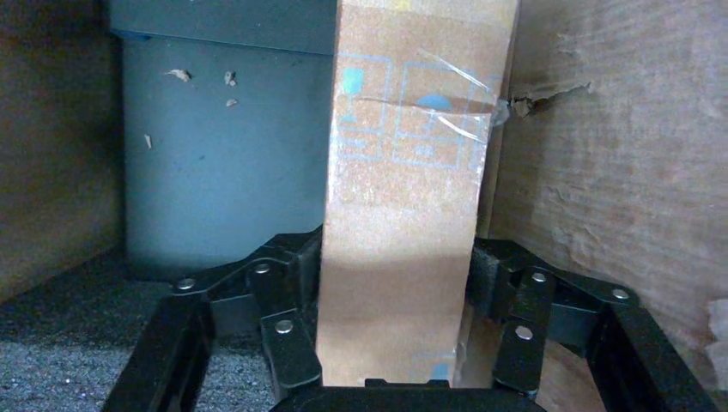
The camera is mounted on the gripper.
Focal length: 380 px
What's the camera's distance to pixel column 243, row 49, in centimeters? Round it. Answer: 25 centimetres
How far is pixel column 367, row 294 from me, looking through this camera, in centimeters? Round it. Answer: 13 centimetres
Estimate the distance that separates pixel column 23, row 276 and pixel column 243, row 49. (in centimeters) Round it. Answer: 20 centimetres
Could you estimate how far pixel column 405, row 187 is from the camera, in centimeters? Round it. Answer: 12 centimetres
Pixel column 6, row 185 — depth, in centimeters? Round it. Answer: 22 centimetres
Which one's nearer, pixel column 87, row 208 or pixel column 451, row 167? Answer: Pixel column 451, row 167
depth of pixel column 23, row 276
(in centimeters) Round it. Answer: 23 centimetres
